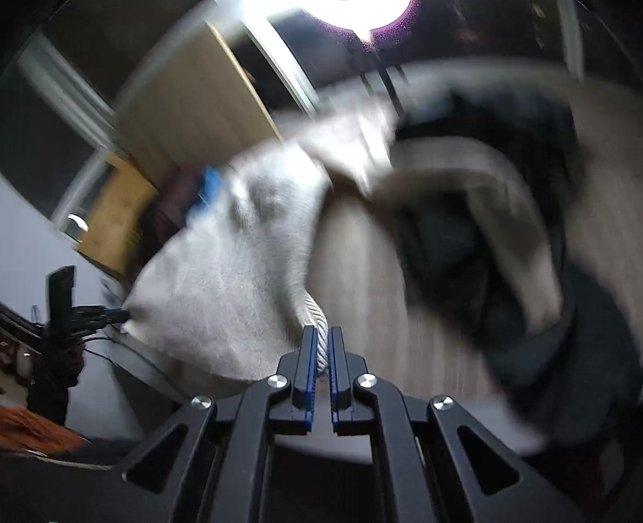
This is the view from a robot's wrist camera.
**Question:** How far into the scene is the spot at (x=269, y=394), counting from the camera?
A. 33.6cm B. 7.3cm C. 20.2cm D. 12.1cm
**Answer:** B. 7.3cm

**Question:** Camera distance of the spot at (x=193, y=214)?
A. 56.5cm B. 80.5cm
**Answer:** A. 56.5cm

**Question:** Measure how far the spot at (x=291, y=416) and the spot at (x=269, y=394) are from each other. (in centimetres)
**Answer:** 1.1cm

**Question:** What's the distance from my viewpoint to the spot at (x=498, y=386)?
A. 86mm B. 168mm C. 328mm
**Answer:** B. 168mm

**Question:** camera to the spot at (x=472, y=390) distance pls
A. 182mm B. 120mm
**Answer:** A. 182mm

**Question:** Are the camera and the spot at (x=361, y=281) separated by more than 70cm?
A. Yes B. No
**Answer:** B. No

